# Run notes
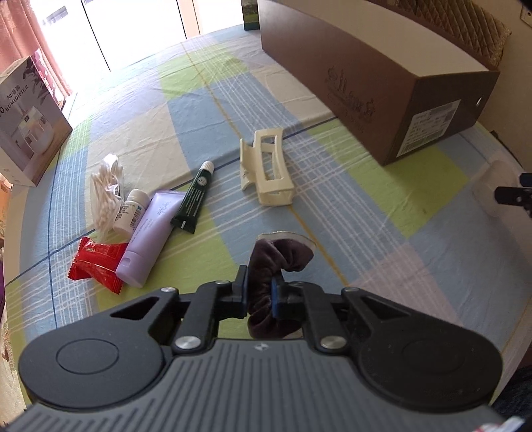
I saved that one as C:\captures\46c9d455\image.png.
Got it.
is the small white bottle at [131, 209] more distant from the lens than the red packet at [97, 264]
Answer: Yes
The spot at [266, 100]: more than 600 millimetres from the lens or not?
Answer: No
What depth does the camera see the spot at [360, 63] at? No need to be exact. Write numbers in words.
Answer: Two hundred one millimetres
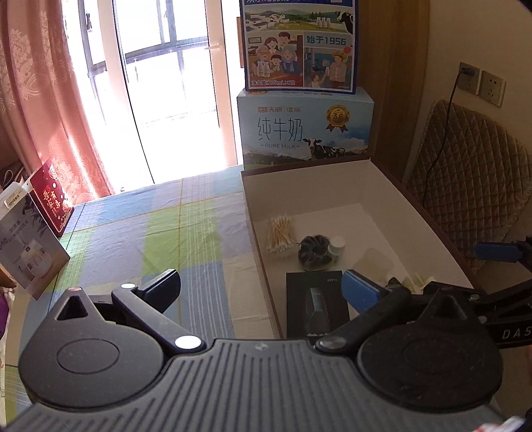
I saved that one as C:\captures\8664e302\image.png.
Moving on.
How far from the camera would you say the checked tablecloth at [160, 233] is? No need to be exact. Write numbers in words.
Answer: Four hundred sixty-five millimetres
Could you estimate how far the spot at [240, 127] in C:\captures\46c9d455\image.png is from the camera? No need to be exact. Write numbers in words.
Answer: Two hundred ninety-eight millimetres
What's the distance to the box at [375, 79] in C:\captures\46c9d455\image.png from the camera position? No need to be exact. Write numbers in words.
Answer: One hundred ninety-six millimetres
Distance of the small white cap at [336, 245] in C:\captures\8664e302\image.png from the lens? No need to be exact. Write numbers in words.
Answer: Three hundred sixty-one millimetres
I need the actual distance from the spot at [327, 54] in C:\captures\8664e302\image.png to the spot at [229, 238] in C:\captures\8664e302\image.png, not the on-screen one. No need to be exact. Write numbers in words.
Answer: Four hundred millimetres
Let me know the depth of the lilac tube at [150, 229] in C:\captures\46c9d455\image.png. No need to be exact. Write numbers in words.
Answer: Two hundred thirteen millimetres
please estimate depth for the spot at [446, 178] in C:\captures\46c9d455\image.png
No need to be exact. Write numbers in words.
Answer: Two hundred thirty-eight millimetres
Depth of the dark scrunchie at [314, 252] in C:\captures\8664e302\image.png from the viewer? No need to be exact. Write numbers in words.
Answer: Three hundred sixty-seven millimetres
